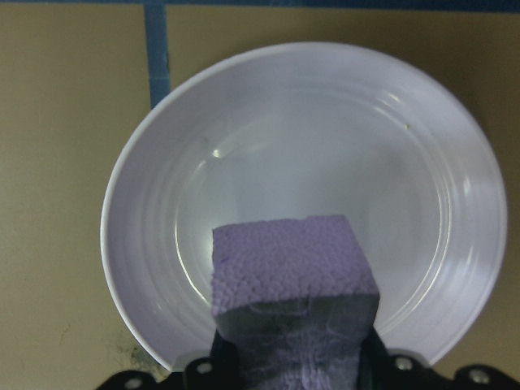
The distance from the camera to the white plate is 0.190 m.
